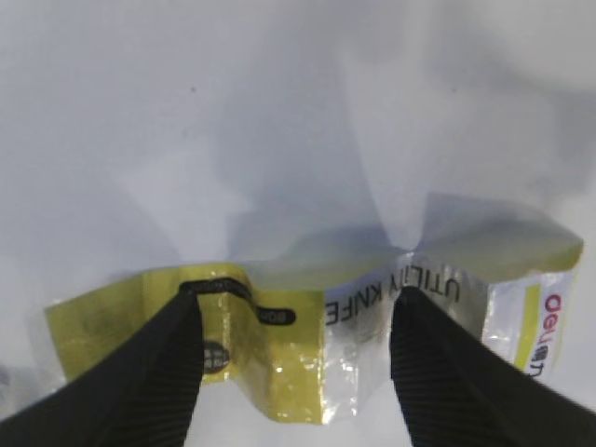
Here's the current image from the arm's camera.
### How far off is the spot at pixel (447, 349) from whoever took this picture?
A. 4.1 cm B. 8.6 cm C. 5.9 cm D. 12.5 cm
B

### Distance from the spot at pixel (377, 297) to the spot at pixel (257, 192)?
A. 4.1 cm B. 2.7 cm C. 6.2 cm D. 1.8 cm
A

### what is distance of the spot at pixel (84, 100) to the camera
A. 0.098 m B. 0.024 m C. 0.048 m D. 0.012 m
A

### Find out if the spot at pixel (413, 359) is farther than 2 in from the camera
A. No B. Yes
B

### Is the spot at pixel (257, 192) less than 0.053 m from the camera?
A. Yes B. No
B

